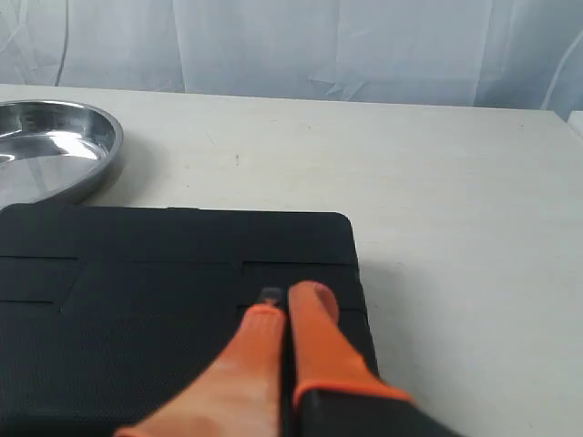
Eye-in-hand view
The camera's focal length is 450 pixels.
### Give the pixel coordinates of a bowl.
(50,147)

